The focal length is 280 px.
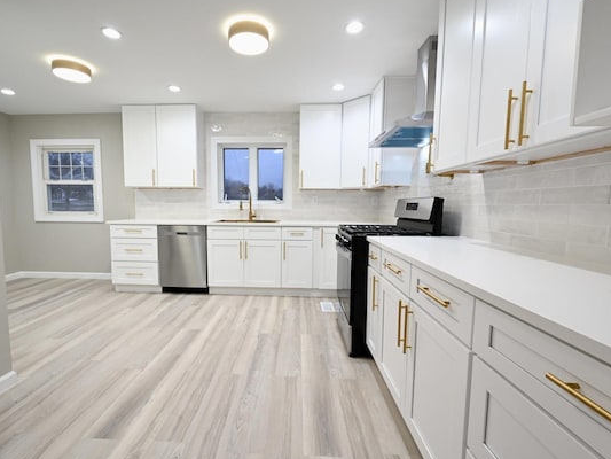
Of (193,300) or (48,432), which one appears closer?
(48,432)

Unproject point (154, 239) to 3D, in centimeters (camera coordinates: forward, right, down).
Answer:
(346, -198, 13)

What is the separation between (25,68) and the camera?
248 centimetres

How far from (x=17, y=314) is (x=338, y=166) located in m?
3.95

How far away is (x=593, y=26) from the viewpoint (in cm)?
82

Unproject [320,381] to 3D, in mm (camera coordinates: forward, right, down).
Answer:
(1840, 86, 996)

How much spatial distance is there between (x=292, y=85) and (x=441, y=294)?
8.95ft

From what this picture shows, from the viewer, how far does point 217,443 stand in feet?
4.32

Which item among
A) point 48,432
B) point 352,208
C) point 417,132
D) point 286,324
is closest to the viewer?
point 48,432

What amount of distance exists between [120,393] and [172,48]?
2604mm

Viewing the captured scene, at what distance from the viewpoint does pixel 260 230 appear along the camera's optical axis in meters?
3.47

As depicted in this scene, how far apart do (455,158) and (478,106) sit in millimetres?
284

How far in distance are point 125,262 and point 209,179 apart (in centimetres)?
159

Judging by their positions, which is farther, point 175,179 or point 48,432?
point 175,179

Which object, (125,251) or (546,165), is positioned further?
(125,251)

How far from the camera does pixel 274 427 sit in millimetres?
1436

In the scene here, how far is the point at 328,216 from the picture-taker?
4045 millimetres

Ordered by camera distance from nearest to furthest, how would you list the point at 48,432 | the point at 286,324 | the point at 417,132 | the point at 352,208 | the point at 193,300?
the point at 48,432 < the point at 417,132 < the point at 286,324 < the point at 193,300 < the point at 352,208

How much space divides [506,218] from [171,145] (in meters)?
3.67

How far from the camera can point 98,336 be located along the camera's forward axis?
2.28m

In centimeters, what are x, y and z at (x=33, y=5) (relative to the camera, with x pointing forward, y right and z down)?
(169, -179, -148)

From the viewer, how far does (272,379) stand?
1.83 m

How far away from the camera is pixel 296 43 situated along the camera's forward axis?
7.35 ft
